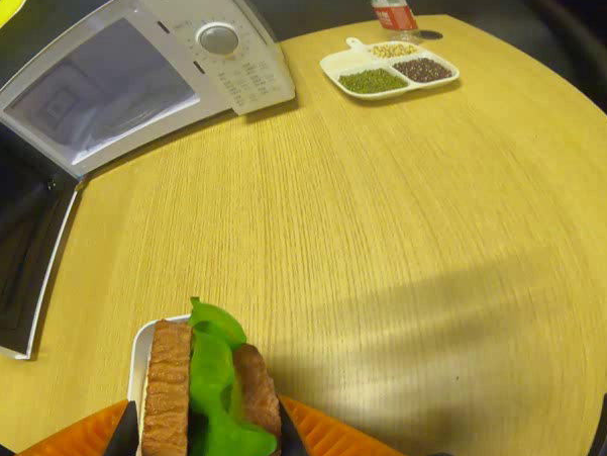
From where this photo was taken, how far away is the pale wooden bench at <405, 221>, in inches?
Looks like 10.1 in.
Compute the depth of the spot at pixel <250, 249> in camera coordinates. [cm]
28.1 cm or so.
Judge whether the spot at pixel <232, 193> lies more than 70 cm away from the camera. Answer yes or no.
No.
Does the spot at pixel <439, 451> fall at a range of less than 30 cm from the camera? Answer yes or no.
Yes.
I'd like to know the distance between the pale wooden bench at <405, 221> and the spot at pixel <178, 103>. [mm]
Roughly 349 mm in a straight line.
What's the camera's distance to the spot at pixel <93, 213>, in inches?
Somewhere near 15.7 in.
